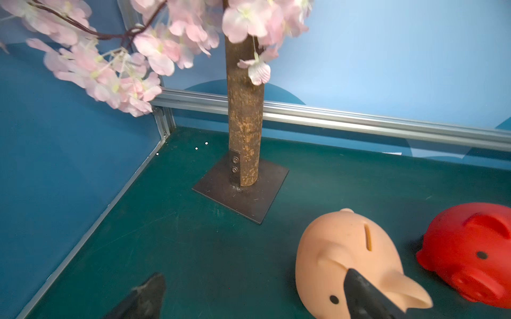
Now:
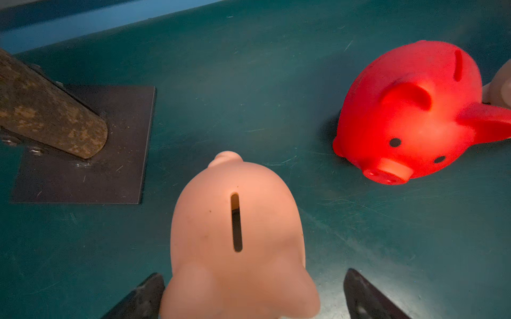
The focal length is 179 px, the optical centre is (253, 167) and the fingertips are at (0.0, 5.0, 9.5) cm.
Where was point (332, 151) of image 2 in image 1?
[416, 261]
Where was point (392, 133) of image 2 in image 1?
[478, 248]
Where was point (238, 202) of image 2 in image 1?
[368, 228]
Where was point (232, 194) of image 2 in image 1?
[364, 223]
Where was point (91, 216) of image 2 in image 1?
[228, 217]
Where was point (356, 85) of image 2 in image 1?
[441, 215]
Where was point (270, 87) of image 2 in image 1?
[364, 198]
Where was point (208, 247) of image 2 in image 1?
[350, 241]
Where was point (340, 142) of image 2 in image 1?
[425, 252]
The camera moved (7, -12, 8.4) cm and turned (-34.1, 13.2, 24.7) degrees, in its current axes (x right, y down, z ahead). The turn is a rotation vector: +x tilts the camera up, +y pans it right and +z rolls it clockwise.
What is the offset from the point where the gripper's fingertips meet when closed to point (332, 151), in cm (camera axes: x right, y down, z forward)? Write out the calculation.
Match in image 1: (416, 261)
Lens distortion: small, but non-square pixels can throw off triangulation
Depth: about 22.0 cm
Right of the camera: about 9.8 cm
Down from the camera: about -1.8 cm
From the fingertips = (right, down, depth) - fingertips = (9.8, -1.8, 22.0) - (0.0, 5.0, 9.5) = (9.8, -6.8, 12.5) cm
Between the fingers? no
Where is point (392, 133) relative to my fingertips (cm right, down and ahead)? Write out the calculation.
Match in image 1: (478, 248)
Lens distortion: small, but non-square pixels can throw off triangulation
Depth: about 14.2 cm
Right of the camera: about 11.1 cm
Down from the camera: about -2.5 cm
From the fingertips = (right, down, depth) - fingertips = (11.1, -2.5, 14.2) - (0.0, 5.0, 9.5) = (11.1, -7.5, 4.7) cm
Between the fingers? no
